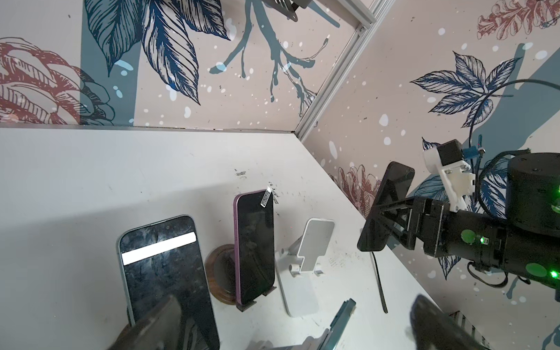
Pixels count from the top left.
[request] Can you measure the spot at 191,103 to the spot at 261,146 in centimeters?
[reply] 21.6 centimetres
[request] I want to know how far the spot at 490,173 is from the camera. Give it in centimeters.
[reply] 55.1 centimetres
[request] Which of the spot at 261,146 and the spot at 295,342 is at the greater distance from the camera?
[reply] the spot at 261,146
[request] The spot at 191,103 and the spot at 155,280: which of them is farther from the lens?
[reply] the spot at 191,103
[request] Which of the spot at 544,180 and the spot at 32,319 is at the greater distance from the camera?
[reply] the spot at 32,319
